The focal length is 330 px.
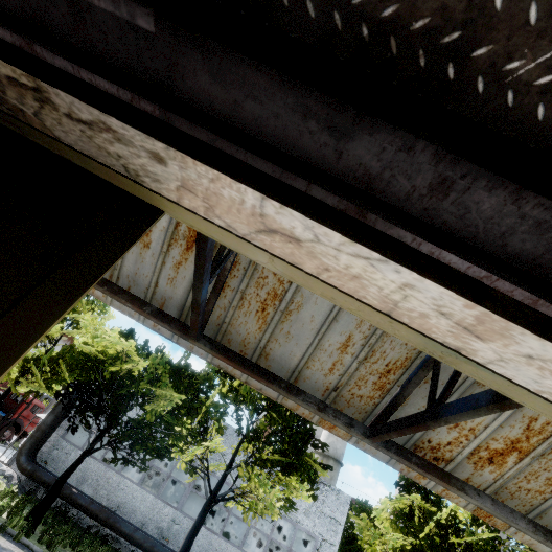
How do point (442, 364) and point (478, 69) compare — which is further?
point (442, 364)

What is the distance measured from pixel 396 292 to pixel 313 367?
1.50 meters

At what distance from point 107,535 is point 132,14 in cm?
2250

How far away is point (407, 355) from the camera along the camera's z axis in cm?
225

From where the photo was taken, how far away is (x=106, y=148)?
1.17m

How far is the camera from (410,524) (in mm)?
11223

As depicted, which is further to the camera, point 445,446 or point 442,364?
point 445,446

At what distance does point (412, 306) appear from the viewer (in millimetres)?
1102

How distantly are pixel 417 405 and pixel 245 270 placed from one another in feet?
4.96

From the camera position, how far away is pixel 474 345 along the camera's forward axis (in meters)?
1.11

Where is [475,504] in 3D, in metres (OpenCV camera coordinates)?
(1.39, 1.60, 2.42)

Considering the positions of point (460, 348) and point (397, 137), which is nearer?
point (397, 137)

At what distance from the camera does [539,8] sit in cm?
60

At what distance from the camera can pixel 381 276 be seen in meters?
1.06

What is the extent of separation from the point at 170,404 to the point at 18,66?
13.6 meters

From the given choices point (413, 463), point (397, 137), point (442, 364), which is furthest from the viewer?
point (413, 463)

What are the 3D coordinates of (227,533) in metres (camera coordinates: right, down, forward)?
(-2.90, 15.12, 19.61)

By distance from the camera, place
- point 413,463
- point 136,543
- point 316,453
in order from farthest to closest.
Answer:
1. point 316,453
2. point 136,543
3. point 413,463

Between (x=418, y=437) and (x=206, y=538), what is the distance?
69.9 ft

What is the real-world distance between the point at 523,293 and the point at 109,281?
2550 mm

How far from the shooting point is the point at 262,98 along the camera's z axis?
802 mm

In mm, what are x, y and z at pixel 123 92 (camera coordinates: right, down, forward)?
(-407, -490, 873)

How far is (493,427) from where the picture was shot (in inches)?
89.9
